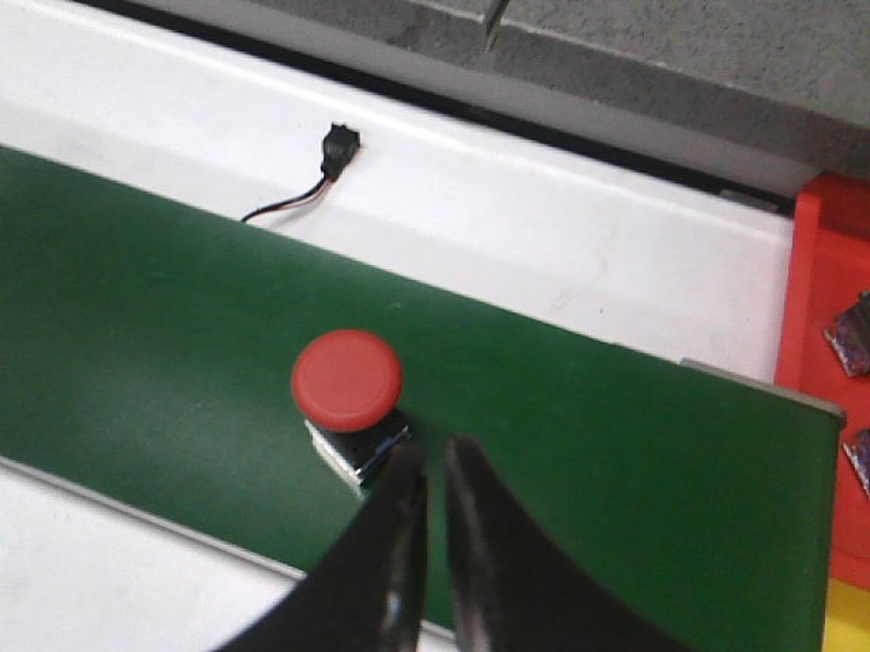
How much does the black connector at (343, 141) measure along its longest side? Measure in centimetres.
3.5
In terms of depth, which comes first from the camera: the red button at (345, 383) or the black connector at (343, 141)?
red button
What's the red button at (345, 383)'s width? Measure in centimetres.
3.6
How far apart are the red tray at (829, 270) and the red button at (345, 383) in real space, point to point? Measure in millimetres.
344
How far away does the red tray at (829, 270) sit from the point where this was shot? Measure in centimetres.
42.1
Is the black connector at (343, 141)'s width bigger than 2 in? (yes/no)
no
